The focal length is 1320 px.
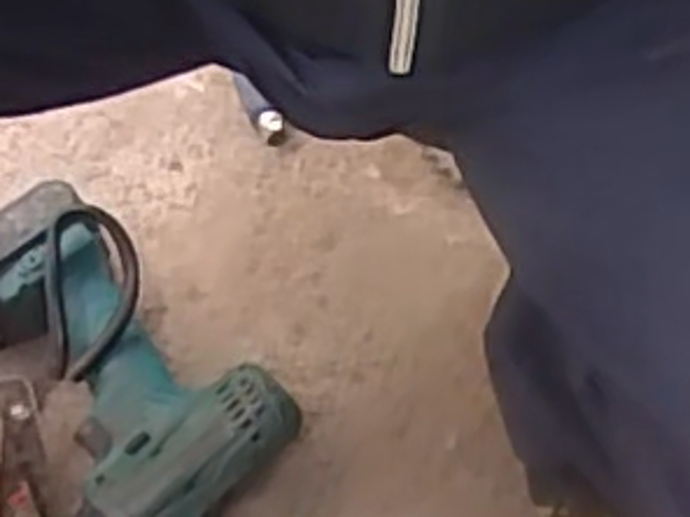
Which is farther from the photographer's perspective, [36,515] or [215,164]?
[215,164]

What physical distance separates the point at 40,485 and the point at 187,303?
0.132m

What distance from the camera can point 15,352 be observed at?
69.3cm

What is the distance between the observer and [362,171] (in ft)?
2.573

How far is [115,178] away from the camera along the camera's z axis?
803 mm

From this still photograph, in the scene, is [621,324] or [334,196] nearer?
[621,324]

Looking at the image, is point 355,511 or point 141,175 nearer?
point 355,511

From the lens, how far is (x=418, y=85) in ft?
1.483

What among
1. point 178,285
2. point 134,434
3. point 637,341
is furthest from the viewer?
point 178,285

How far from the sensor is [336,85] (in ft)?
1.543

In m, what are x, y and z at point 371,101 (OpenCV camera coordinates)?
(0.010, -0.056, 0.474)

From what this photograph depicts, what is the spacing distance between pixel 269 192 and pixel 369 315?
105 millimetres

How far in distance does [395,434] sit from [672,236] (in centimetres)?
35.6

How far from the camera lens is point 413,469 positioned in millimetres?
687

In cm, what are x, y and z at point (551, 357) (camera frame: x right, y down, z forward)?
(8.7, 4.2, 55.1)

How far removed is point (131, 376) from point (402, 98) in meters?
0.283

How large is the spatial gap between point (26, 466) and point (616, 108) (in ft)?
1.348

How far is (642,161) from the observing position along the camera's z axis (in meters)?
0.380

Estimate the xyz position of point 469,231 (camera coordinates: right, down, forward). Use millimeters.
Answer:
(71, -15, 746)

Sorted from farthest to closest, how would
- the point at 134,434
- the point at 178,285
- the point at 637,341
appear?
the point at 178,285, the point at 134,434, the point at 637,341

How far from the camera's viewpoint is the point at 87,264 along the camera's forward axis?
0.708 m

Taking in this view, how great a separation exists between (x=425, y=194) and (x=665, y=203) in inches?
15.84

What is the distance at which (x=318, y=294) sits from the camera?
2.446ft
